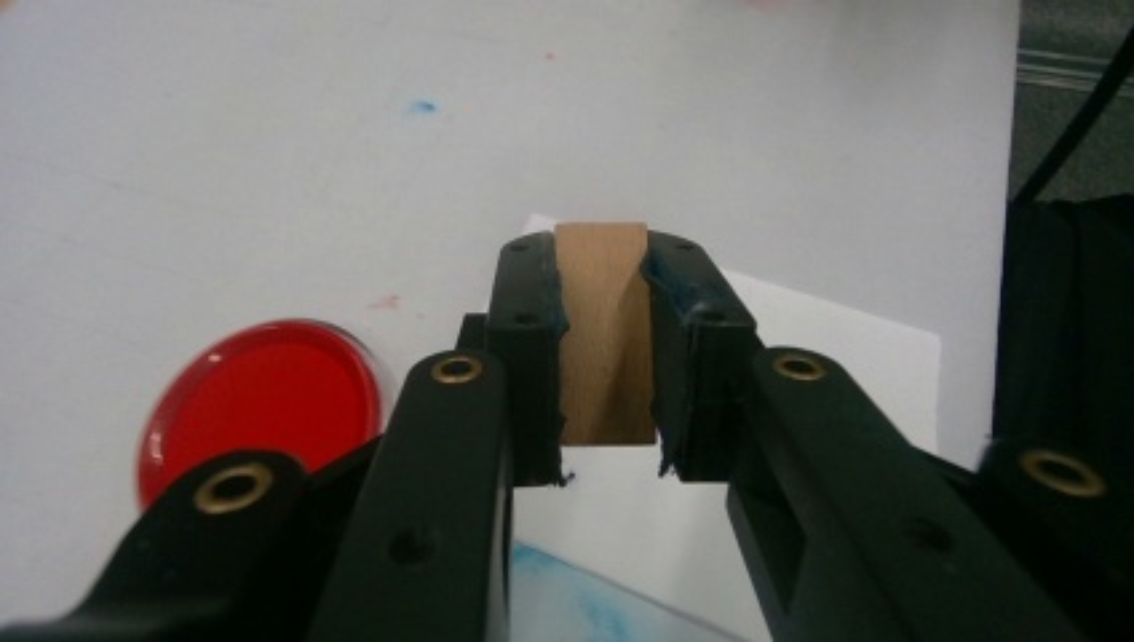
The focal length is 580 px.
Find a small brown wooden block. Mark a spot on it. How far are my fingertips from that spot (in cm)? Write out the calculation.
Where the fingertips would meet: at (593, 296), depth ~ 10.8 cm
Small brown wooden block: at (605, 330), depth ~ 10.2 cm
Forward = object depth - fingertip depth = 10.2 - 10.8 = -0.6 cm
Right of the fingertips ~ 0.2 cm
Down from the fingertips ~ 0.6 cm
Total distance = sqrt(forward**2 + right**2 + down**2) = sqrt((-0.6)**2 + 0.2**2 + 0.6**2) = 0.9 cm
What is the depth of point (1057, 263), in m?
0.270
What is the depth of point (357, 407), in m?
0.177
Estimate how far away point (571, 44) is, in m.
0.257
